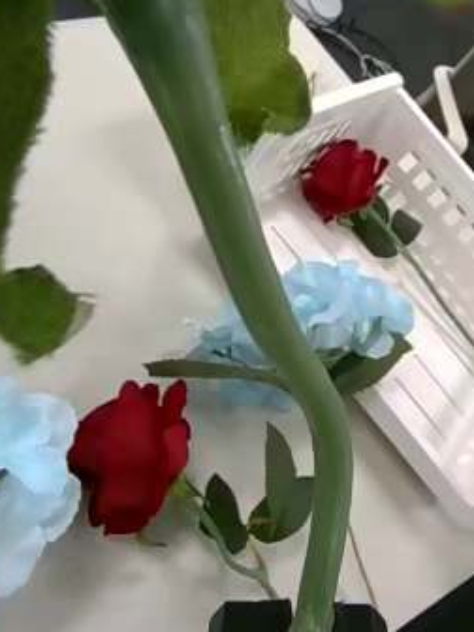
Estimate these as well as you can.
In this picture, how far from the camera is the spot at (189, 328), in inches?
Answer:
I'd say 22.3 inches.
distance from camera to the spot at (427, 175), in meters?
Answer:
It's about 0.756 meters away.
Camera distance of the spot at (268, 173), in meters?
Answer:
About 0.654 meters from the camera.
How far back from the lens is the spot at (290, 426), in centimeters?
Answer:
That's 57.4 centimeters.
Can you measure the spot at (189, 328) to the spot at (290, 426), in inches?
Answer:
The distance is about 4.3 inches.
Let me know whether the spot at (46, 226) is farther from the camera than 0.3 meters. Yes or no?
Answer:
Yes.
